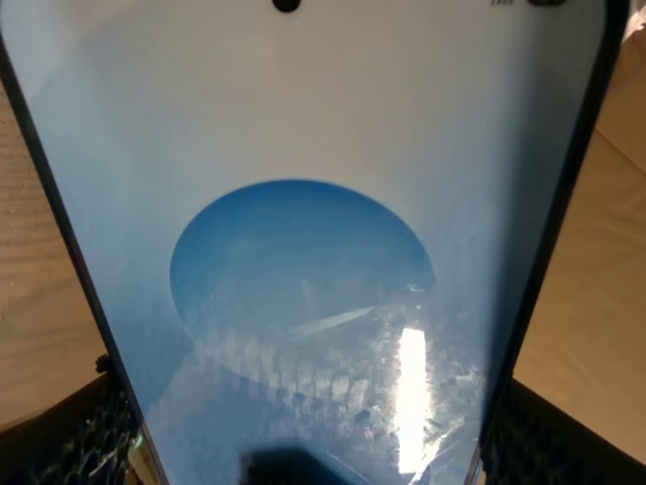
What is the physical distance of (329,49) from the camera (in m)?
0.06

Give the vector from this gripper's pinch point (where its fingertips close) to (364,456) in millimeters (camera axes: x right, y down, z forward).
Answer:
(13, 13, 1)

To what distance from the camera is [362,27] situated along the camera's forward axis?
60mm

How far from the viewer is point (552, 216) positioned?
71mm

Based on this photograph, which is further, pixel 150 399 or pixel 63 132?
pixel 150 399

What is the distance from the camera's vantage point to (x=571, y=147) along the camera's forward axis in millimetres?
66

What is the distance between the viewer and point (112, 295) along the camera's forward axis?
0.08m

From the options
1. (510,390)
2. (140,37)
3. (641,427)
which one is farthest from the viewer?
(641,427)

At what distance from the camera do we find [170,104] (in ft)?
0.22

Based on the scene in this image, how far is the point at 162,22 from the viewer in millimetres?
61

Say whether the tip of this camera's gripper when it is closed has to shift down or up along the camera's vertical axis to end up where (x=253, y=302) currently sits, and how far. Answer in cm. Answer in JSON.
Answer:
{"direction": "up", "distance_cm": 2.3}

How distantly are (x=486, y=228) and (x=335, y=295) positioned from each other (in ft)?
0.09

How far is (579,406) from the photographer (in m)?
0.80

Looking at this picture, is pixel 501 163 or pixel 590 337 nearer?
pixel 501 163

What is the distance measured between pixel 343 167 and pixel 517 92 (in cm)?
2.7

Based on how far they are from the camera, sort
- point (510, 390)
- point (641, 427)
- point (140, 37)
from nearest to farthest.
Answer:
point (140, 37) < point (510, 390) < point (641, 427)

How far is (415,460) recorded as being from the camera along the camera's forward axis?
96 millimetres

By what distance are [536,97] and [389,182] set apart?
2.4 centimetres

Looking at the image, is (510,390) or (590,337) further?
(590,337)

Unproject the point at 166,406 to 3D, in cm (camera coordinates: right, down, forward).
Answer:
(-3.3, 3.4, 9.1)

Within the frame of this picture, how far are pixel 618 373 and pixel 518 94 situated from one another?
87.6 centimetres

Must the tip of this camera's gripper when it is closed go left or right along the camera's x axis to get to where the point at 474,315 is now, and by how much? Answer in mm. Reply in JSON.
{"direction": "right", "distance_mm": 31}

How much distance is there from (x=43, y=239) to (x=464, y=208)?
6.46 inches

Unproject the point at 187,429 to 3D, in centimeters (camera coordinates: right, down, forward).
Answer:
(-2.9, 4.0, 9.3)

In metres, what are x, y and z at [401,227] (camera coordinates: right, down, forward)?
(0.013, -0.003, 0.073)

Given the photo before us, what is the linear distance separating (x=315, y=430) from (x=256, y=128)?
65 millimetres

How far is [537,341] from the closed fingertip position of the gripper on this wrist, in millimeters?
853
